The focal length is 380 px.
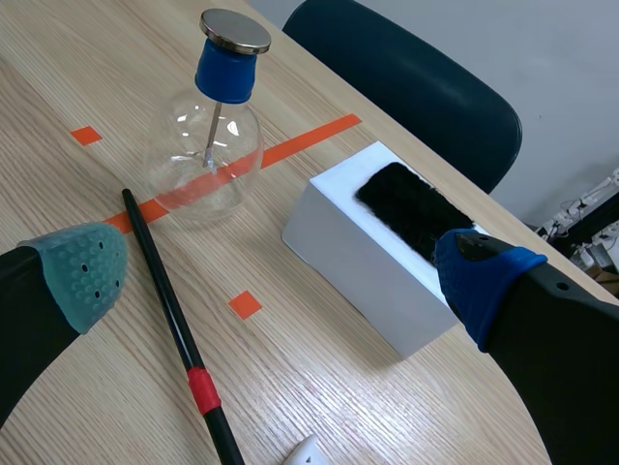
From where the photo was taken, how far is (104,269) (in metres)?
0.098

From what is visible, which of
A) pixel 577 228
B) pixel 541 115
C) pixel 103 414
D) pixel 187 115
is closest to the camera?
pixel 103 414

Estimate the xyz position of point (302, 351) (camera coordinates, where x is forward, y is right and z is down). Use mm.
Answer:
(293, -10, 93)

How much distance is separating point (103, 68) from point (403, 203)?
0.352 m

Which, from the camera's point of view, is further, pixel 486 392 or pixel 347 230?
pixel 486 392

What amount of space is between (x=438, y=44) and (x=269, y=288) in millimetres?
1221

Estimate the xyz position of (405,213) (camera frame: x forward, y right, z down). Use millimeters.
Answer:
(306, 73, -14)

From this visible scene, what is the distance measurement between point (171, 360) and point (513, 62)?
55.77 inches

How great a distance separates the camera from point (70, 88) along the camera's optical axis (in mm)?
370

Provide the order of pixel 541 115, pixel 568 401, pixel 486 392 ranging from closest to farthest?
pixel 568 401
pixel 486 392
pixel 541 115

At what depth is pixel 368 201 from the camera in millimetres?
306

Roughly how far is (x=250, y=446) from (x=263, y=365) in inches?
2.08

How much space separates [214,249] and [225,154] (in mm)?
85

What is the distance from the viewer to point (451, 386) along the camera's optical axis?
32.2 centimetres

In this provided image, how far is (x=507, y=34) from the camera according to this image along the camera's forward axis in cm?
119.2

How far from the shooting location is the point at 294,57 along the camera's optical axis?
577mm

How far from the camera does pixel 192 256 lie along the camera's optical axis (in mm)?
308

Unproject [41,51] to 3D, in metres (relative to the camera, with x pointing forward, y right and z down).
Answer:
(0.386, -0.284, -0.185)

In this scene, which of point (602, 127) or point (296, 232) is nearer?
point (296, 232)

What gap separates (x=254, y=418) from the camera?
0.251 metres

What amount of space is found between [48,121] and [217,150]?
7.24 inches

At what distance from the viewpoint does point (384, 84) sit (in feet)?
2.000

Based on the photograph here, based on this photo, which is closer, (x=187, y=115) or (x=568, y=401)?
(x=568, y=401)
